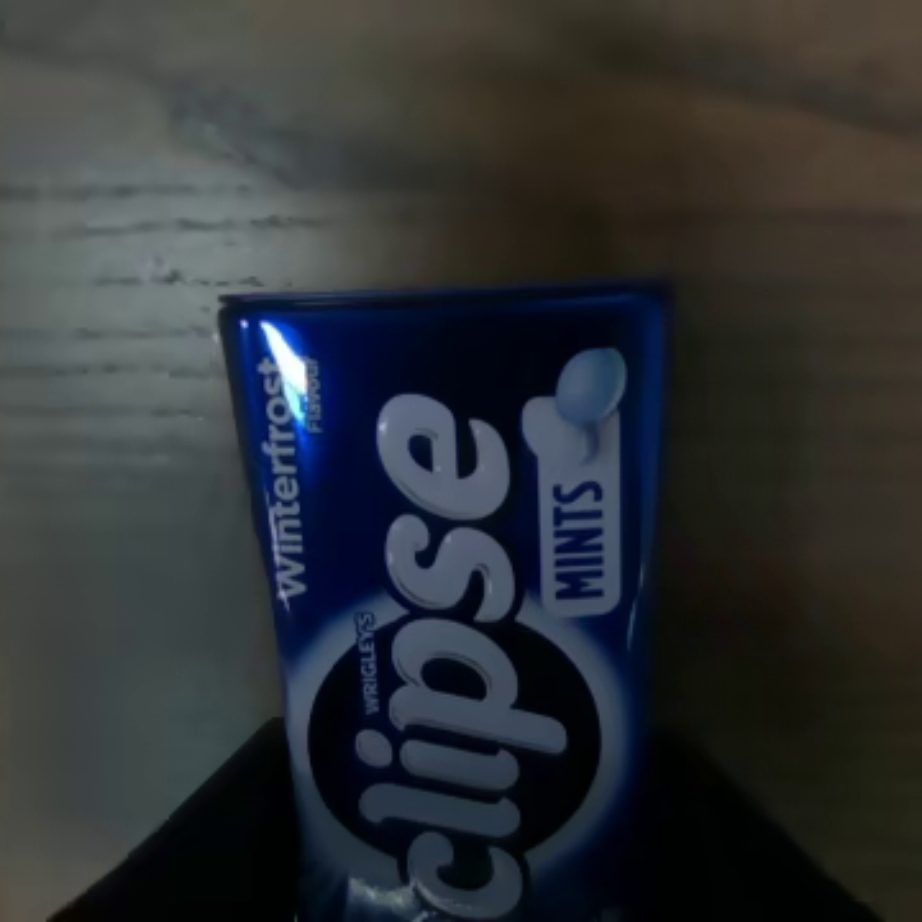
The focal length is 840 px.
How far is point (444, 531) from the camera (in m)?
0.069
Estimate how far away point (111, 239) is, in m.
0.095
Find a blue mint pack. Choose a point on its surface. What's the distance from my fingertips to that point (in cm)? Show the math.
Where the fingertips would meet: at (494, 726), depth ≈ 9.9 cm
Blue mint pack: at (449, 411), depth ≈ 6.9 cm
Ahead = object depth − fingertip depth = 6.9 − 9.9 = -3.0 cm
Right of the fingertips ≈ -0.4 cm
Down from the fingertips ≈ -3.5 cm
Straight-line distance = √(ahead² + right² + down²) = √((-3.0)² + (-0.4)² + (-3.5)²) = 4.6 cm
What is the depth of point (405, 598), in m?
0.071
